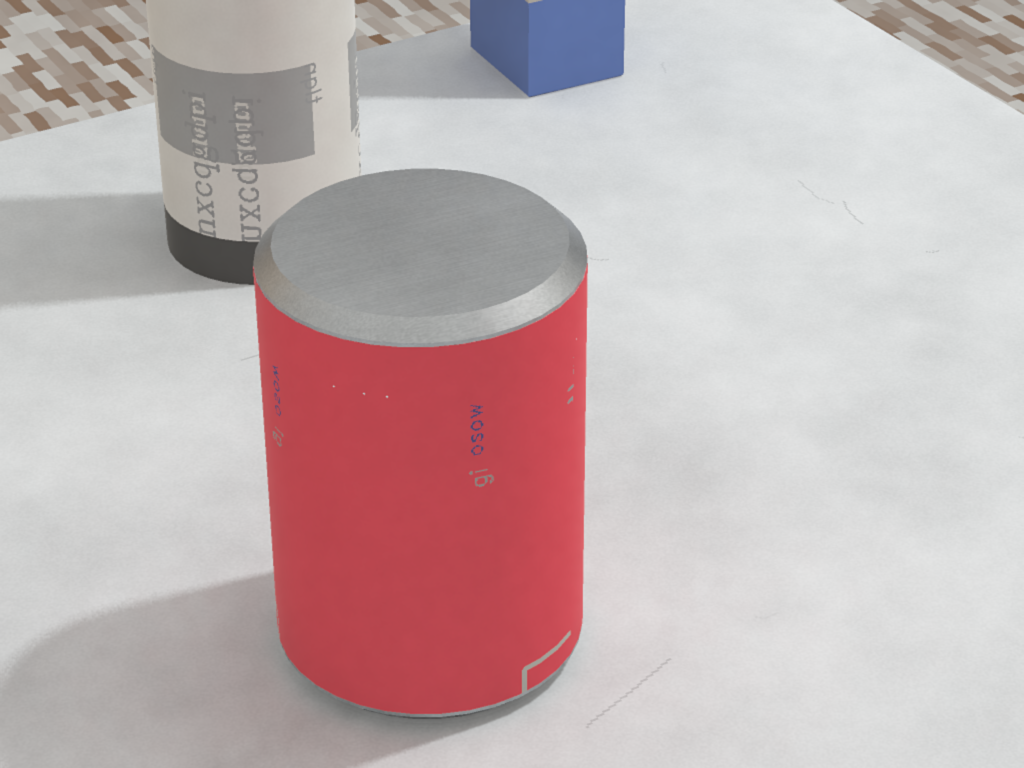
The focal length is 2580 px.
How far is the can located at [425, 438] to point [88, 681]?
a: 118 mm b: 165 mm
a: 118 mm
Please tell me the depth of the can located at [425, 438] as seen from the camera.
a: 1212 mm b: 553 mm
b: 553 mm
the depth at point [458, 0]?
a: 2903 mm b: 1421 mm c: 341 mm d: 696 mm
a: 2903 mm
